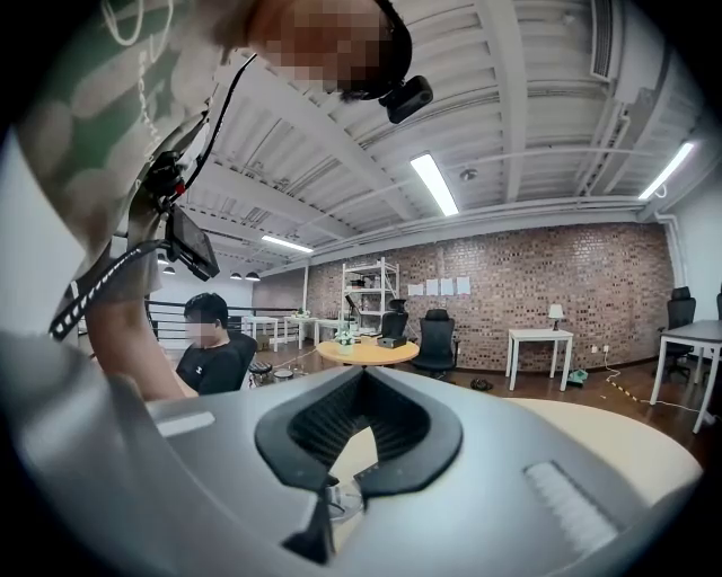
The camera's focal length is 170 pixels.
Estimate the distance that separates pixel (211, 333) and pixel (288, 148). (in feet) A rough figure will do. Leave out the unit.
7
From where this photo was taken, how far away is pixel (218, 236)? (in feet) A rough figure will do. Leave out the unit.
11
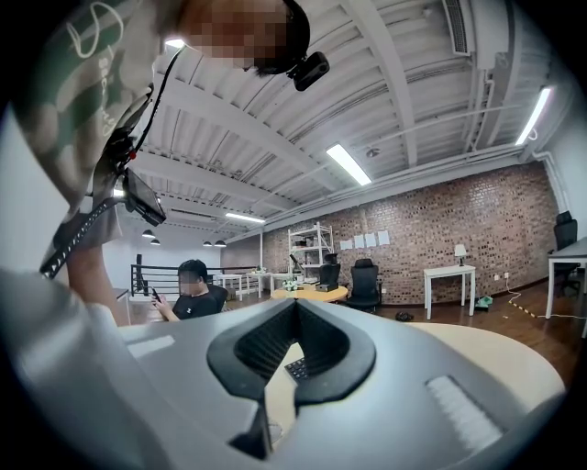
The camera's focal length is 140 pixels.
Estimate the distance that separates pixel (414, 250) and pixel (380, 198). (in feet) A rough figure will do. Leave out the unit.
4
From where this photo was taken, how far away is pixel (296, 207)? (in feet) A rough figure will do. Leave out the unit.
12
